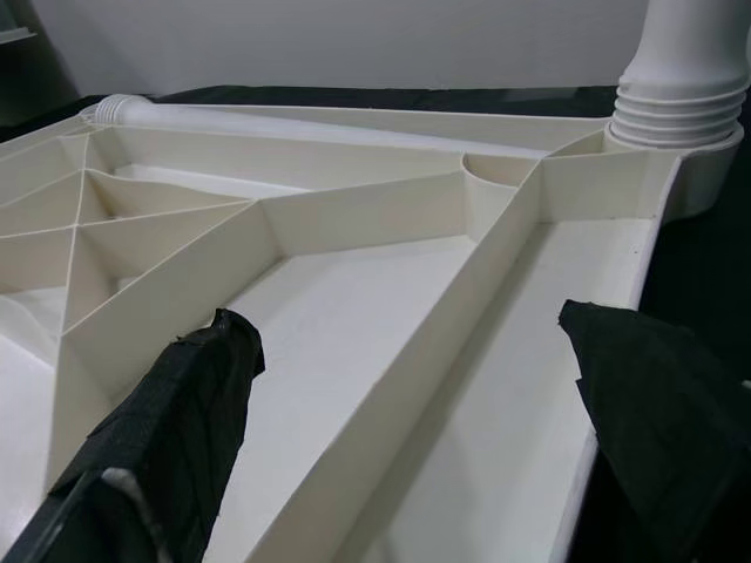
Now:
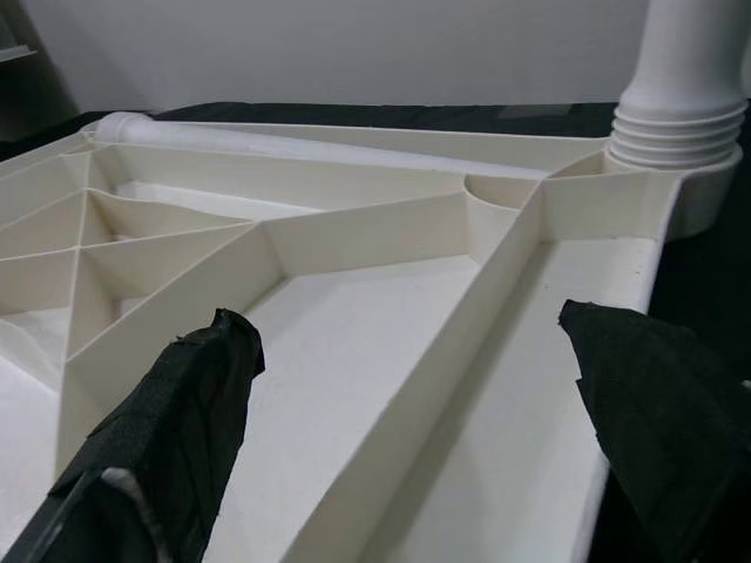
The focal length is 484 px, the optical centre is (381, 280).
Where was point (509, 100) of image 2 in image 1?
[512, 83]
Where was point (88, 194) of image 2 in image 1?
[86, 174]
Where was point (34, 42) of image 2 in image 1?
[34, 24]
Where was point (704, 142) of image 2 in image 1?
[706, 121]
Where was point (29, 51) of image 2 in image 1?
[29, 33]
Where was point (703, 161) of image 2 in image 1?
[704, 140]
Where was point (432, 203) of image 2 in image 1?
[430, 182]
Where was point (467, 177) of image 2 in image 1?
[466, 156]
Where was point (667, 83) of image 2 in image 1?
[669, 60]
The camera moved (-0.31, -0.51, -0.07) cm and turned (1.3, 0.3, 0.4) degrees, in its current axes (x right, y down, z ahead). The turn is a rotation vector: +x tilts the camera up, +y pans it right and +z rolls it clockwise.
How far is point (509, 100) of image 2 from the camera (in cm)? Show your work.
In image 1: (512, 83)
Lens distortion: small
With the camera's turn undone = (512, 83) rotated by (-1.3, -0.3, -0.4) degrees = (507, 95)
Disparity in y = 95 - 100 = -5 px, too small to triangulate
Estimated depth ≈ 52.2 cm
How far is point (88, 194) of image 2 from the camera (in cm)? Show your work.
In image 1: (86, 174)
Lens distortion: small
With the camera's turn undone = (86, 174) rotated by (-1.3, -0.3, -0.4) degrees = (83, 187)
Disparity in y = 187 - 194 = -7 px, too small to triangulate
Estimated depth ≈ 34.2 cm
